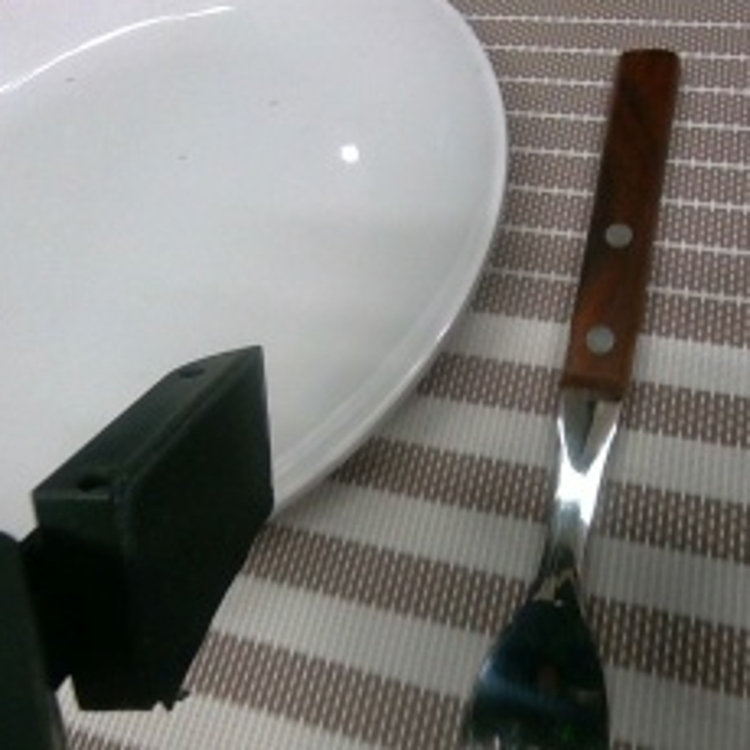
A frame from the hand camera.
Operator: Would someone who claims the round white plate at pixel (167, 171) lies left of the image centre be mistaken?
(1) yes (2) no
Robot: 2
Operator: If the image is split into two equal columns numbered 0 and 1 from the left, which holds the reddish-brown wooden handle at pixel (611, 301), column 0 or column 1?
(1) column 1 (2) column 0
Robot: 1
